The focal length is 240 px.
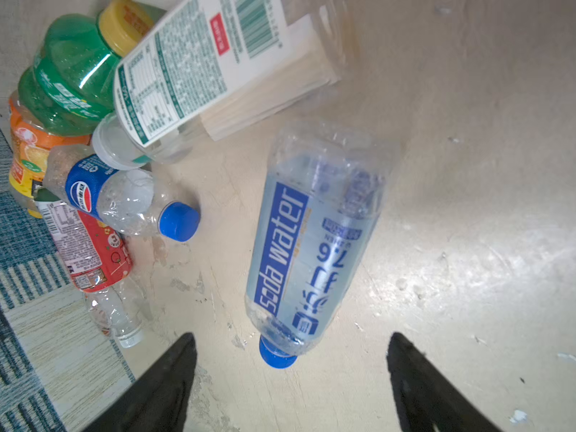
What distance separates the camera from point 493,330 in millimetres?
132

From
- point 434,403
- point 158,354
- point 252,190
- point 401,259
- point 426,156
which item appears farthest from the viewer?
point 158,354

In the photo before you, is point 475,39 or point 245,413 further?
point 245,413

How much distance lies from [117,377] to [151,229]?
0.498 meters

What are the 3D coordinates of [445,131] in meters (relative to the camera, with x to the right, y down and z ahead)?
(0.077, -0.039, 0.117)

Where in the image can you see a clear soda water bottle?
(313, 239)

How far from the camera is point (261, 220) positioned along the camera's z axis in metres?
0.121

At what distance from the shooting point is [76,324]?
507 mm

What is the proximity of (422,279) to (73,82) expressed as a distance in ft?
0.873

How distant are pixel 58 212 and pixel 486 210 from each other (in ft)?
1.262

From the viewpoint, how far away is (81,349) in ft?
1.638

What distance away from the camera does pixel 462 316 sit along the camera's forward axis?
0.453 feet

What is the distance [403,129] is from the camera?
12.7 centimetres

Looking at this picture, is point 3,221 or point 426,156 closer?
point 426,156

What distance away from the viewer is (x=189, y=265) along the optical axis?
270mm

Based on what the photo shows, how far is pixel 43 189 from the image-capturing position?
27.3cm

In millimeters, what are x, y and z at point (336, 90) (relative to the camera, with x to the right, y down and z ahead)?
(28, -67, 138)

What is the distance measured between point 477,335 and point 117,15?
11.05 inches
